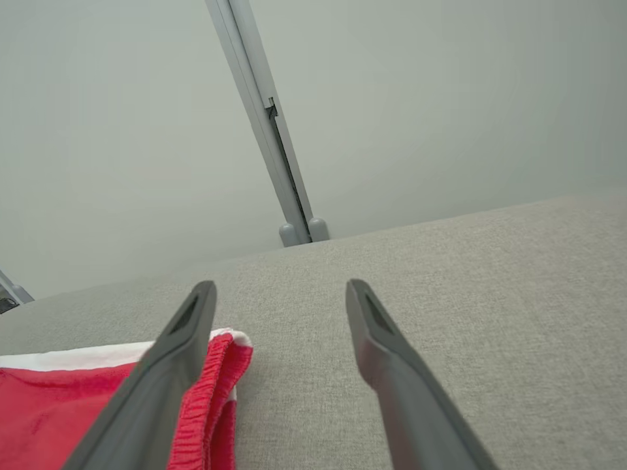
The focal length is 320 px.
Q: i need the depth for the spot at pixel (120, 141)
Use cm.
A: 67.3 cm
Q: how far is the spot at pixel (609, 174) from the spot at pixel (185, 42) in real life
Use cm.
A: 80.9 cm
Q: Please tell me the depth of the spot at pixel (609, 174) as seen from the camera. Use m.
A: 0.648 m
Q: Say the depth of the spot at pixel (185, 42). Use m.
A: 0.573 m
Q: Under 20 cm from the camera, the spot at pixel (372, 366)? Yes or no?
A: yes
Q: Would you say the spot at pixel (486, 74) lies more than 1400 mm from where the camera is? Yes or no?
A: no
